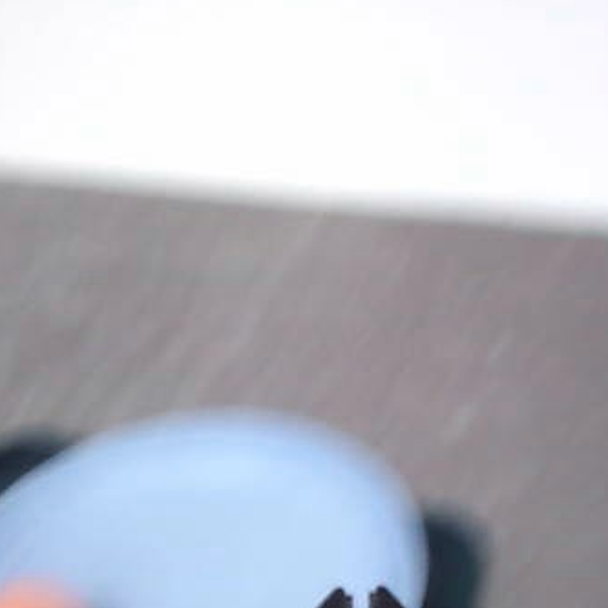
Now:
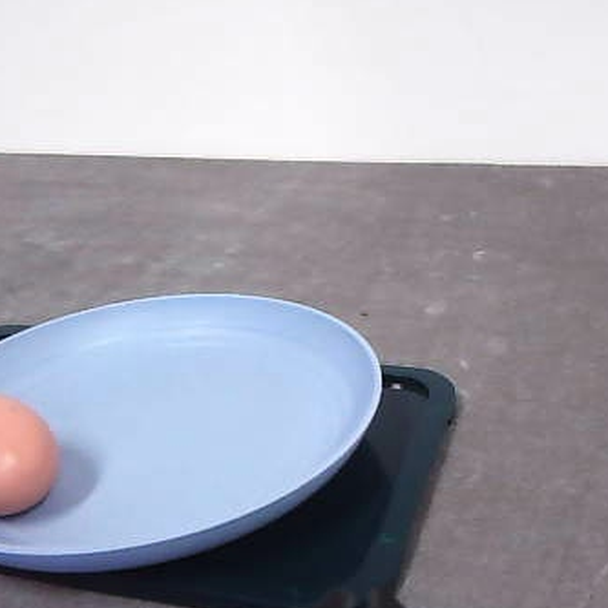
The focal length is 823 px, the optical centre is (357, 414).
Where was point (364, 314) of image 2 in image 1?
[390, 424]
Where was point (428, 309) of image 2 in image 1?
[454, 419]
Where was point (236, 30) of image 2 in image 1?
[253, 64]
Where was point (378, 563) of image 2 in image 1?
out of view
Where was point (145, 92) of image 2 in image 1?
[154, 119]
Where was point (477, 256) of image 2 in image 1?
[500, 348]
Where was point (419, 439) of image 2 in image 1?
[455, 607]
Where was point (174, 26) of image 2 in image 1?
[187, 56]
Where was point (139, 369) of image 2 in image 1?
[171, 502]
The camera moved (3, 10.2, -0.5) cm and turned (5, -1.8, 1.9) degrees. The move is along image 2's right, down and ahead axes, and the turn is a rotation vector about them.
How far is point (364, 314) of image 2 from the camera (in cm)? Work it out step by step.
Same point in image 1: (390, 424)
Lens distortion: small
With the camera's turn undone = (390, 424) rotated by (-5, 1.8, -1.9) degrees = (418, 495)
Disparity in y = 495 - 314 = 181 px
Pixels from centre = 495 - 414 = 81 px
Depth = (focal length · move down - pixels from centre · move ahead) / disparity = (823 · 10.2 - 81 · (-0.5)) / 181 = (8394.6 - (-40.5)) / 181 = 8435.1 / 181 = 46.6 cm
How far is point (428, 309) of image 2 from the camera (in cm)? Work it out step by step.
Same point in image 1: (454, 419)
Lens distortion: small
With the camera's turn undone = (454, 419) rotated by (-5, 1.8, -1.9) degrees = (482, 488)
Disparity in y = 488 - 309 = 179 px
Pixels from centre = 488 - 414 = 74 px
Depth = (focal length · move down - pixels from centre · move ahead) / disparity = (823 · 10.2 - 74 · (-0.5)) / 179 = (8394.6 - (-37)) / 179 = 8431.6 / 179 = 47.1 cm
